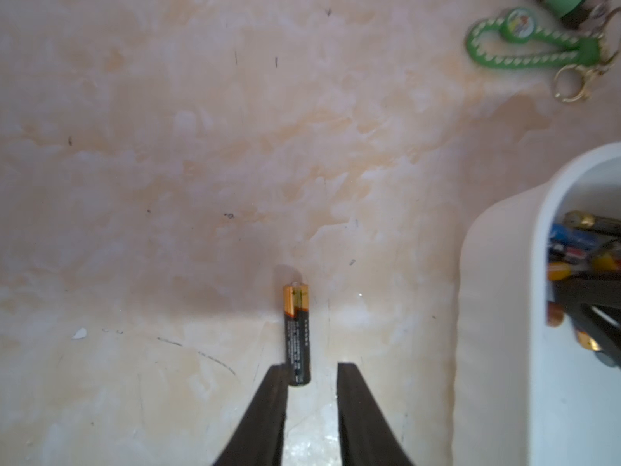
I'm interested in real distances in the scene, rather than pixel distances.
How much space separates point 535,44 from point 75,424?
13.98 inches

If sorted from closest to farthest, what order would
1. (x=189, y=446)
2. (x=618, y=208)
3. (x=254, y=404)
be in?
(x=254, y=404) < (x=189, y=446) < (x=618, y=208)

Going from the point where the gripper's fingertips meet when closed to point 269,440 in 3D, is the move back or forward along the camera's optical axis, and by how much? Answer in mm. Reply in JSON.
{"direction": "back", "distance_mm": 32}

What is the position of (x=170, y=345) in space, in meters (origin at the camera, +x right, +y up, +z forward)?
(-0.078, -0.059, 0.146)

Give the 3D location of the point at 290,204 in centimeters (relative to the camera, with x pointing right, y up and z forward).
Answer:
(-1.2, 1.6, 15.7)

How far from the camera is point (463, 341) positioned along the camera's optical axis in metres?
0.149

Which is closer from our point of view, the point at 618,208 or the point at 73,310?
the point at 73,310

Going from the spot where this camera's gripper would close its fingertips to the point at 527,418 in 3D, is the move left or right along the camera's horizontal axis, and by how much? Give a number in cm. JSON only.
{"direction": "right", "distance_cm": 8.3}

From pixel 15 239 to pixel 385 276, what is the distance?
21.0cm

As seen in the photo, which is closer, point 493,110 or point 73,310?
point 73,310

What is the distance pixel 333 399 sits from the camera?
0.150 metres

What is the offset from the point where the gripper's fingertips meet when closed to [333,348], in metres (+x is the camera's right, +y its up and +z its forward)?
(0.014, -0.013, 0.057)

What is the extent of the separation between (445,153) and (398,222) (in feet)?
0.174

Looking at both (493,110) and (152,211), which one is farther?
(493,110)

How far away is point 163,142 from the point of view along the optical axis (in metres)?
0.154

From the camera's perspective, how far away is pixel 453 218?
164 mm

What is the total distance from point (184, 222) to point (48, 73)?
0.380 ft

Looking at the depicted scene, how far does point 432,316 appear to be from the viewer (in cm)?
15.8

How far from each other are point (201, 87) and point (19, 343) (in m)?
0.166

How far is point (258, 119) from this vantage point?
0.160 meters

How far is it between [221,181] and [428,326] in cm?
14.8

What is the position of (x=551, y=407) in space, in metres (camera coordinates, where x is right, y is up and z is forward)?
(0.146, -0.099, 0.159)

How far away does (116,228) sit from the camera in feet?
0.487

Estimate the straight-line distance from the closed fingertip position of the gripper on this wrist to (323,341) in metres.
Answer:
0.058

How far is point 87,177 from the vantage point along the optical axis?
5.88 inches

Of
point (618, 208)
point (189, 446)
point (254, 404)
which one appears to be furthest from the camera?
point (618, 208)

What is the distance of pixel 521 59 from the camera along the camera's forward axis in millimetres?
171
